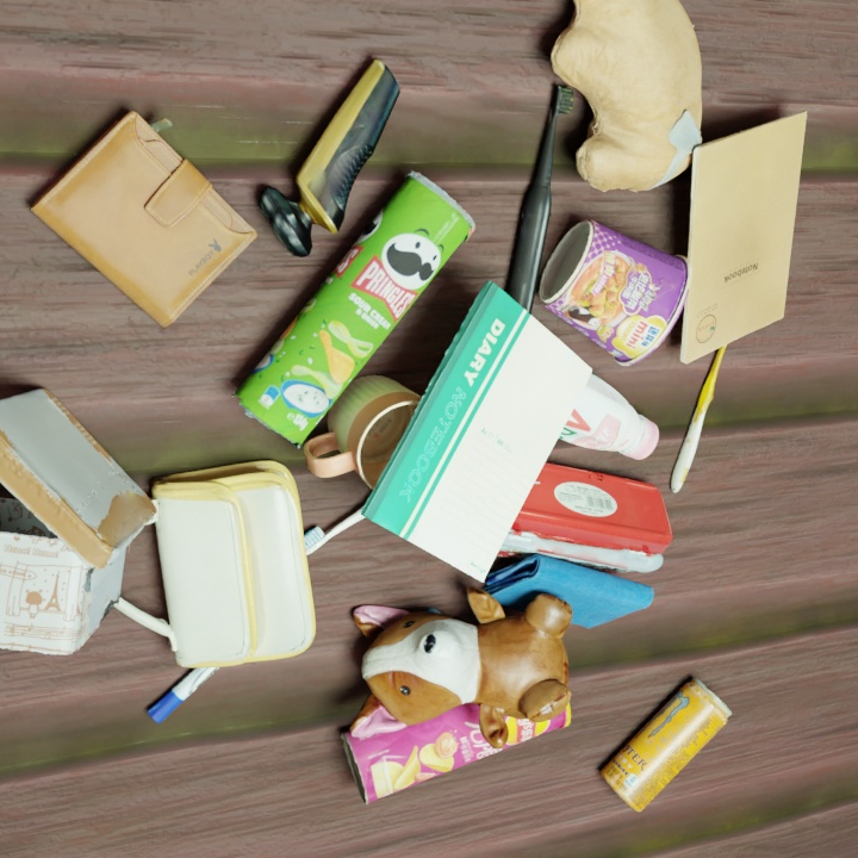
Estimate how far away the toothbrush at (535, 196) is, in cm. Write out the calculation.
Opposite edges: (561, 84), (516, 301)
Physical span parallel to the image plane ≈ 19.3 cm
Span in the image = √((561 - 516)² + (301 - 84)²) = 222 px
Focal length ≈ 1090 px
Depth = focal length × physical span / span in the image = 1090 × 19.3 / 222 = 94.8 cm
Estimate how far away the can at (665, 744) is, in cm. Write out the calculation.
Opposite edges: (715, 694), (617, 796)
Physical span parallel to the image plane ≈ 15.0 cm
Span in the image = √((715 - 617)² + (796 - 694)²) = 141 px
Depth = focal length × physical span / span in the image = 1090 × 15.0 / 141 = 116.0 cm
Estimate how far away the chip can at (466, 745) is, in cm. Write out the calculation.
Opposite edges: (356, 780), (570, 703)
Physical span parallel to the image plane ≈ 21.7 cm
Span in the image = √((570 - 356)² + (780 - 703)²) = 227 px
Depth = focal length × physical span / span in the image = 1090 × 21.7 / 227 = 104.2 cm
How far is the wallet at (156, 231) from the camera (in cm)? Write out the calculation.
Opposite edges: (81, 156), (212, 282)
Physical span parallel to the image plane ≈ 13.8 cm
Span in the image = √((212 - 81)² + (282 - 156)²) = 182 px
Depth = focal length × physical span / span in the image = 1090 × 13.8 / 182 = 82.6 cm
